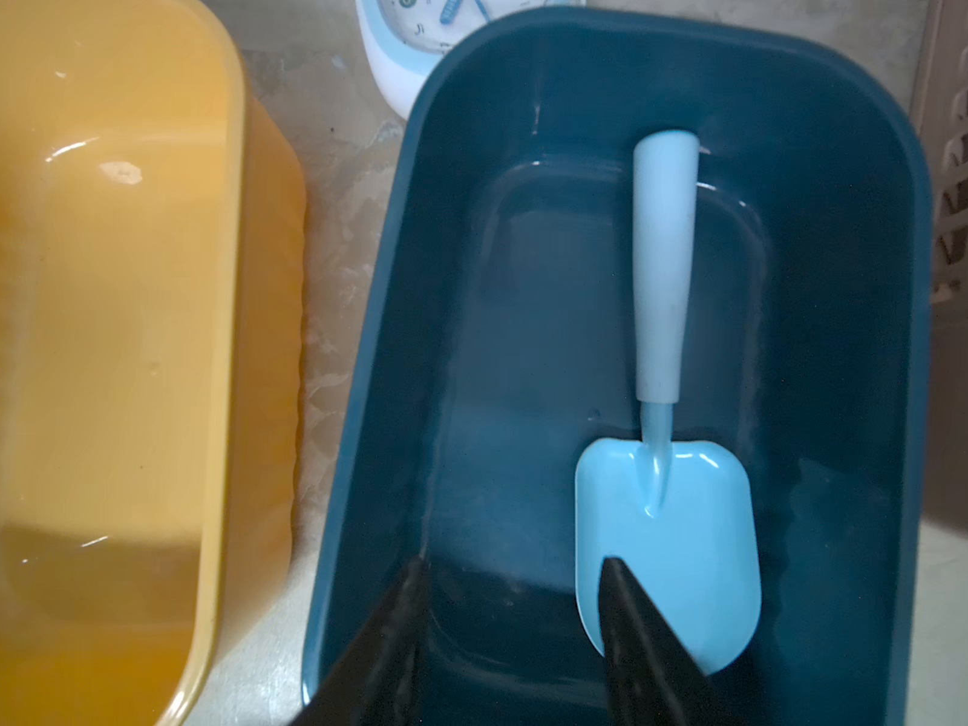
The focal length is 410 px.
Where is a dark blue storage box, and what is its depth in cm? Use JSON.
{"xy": [429, 251], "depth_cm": 15.2}
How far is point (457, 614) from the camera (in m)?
0.171
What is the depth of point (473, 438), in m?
0.181
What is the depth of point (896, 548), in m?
0.116
